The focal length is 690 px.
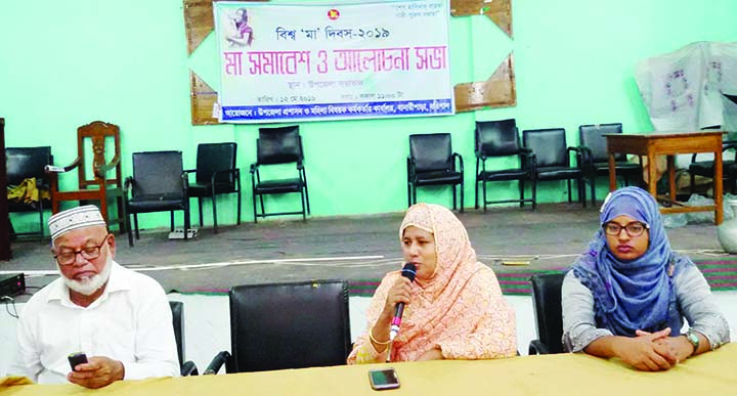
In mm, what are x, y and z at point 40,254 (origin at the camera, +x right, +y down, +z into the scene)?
(-2434, 418, 5098)

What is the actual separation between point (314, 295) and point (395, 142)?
14.9 ft

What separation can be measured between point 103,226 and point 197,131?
184 inches

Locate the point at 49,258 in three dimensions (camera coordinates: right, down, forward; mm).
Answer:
(-2260, 428, 4871)

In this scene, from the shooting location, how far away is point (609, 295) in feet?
6.13

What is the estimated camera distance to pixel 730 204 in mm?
3787

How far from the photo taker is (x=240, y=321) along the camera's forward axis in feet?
7.13

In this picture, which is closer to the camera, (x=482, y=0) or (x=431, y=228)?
(x=431, y=228)

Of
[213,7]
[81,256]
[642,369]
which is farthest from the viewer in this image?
[213,7]

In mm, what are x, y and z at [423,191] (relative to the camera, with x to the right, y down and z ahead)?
(528, -59, 6629)

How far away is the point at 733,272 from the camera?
338 cm

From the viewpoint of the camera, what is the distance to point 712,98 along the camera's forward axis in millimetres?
5719

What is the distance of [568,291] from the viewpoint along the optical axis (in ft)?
6.20

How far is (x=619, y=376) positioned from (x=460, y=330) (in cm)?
57

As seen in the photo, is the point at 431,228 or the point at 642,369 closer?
the point at 642,369

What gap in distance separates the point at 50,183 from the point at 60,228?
425 cm

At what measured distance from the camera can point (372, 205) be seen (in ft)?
21.9

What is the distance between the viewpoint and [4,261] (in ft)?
15.5

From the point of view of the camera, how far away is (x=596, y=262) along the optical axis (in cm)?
191

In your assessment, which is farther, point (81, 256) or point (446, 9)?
point (446, 9)

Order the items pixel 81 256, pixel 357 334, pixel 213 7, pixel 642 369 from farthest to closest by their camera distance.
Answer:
pixel 213 7 > pixel 357 334 > pixel 81 256 > pixel 642 369

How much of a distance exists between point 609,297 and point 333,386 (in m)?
0.90

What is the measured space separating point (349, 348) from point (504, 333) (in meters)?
0.58
